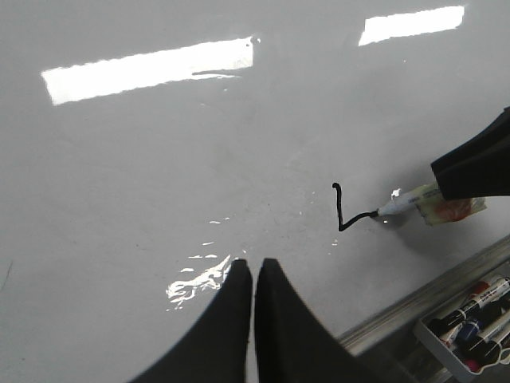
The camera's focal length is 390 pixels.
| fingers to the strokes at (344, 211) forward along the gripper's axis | 189 millimetres. |
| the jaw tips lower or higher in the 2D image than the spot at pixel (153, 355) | Higher. |
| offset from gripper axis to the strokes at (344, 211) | 75 millimetres to the right, then 66 millimetres down. |
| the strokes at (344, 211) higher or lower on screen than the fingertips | Higher. |
